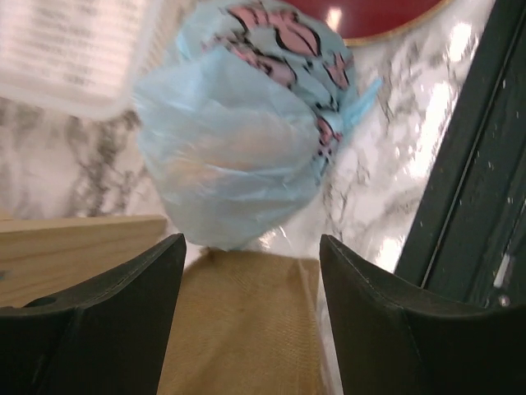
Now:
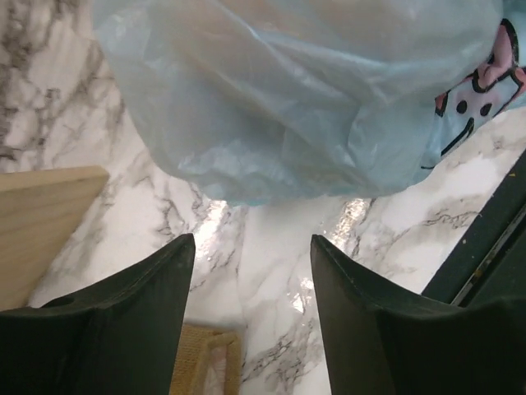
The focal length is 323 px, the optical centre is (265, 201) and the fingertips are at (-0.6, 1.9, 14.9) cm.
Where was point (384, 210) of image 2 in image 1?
[354, 209]
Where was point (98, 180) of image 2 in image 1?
[158, 222]
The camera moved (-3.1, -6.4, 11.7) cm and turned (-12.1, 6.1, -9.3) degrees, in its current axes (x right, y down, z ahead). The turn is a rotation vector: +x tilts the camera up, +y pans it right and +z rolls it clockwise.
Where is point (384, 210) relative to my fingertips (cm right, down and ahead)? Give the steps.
Same point in image 1: (354, 209)
Lens distortion: small
Corrected for the turn = (354, 209) rotated by (12.1, -6.1, 9.3) degrees = (322, 152)
Parallax in x = 322 - 384 = -62 px
Pixels from centre = 322 - 265 = 57 px
Depth = (focal length * move right - pixels from centre * move ahead) / parallax = (323 * (-3.1) - 57 * 11.7) / (-62) = (-1001.3 - 666.9) / (-62) = -1668.2 / (-62) = 26.9 cm
Right of the camera = (x - centre x) * depth / focal length = (384 - 265) * 26.9 / 323 = 9.9 cm
Down from the camera = (y - centre y) * depth / focal length = (210 - 201) * 26.9 / 323 = 0.7 cm
Offset = (right, down, depth) - fingertips = (9.9, 0.7, 26.9) - (-0.6, 1.9, 14.9) = (10.5, -1.2, 12.0) cm
Would the fingertips close on that exact spot? no
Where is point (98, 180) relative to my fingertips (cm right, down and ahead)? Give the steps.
Same point in image 1: (158, 222)
Lens distortion: small
Corrected for the turn = (158, 222) rotated by (12.1, -6.1, 9.3) degrees = (120, 131)
Parallax in y = 131 - 180 = -49 px
Pixels from centre = 131 - 201 = -70 px
Depth = (focal length * move down - pixels from centre * move ahead) / parallax = (323 * (-6.4) - (-70) * 11.7) / (-49) = (-2067.2 - (-819)) / (-49) = -1248.2 / (-49) = 25.5 cm
Right of the camera = (x - centre x) * depth / focal length = (98 - 265) * 25.5 / 323 = -13.2 cm
Down from the camera = (y - centre y) * depth / focal length = (180 - 201) * 25.5 / 323 = -1.7 cm
Offset = (right, down, depth) - fingertips = (-13.2, -1.7, 25.5) - (-0.6, 1.9, 14.9) = (-12.6, -3.6, 10.6) cm
Would the fingertips close on that exact spot? no
